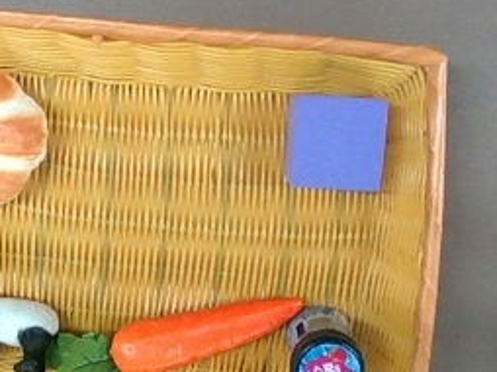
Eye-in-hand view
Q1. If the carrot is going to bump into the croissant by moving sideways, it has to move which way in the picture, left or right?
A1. left

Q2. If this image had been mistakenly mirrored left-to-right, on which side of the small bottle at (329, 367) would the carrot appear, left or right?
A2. right

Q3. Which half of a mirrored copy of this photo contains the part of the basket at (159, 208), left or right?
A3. right

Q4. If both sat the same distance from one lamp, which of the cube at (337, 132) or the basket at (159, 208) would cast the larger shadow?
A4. the basket

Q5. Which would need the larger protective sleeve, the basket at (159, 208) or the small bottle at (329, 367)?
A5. the basket

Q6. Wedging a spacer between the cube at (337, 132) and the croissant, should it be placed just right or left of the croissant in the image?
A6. right

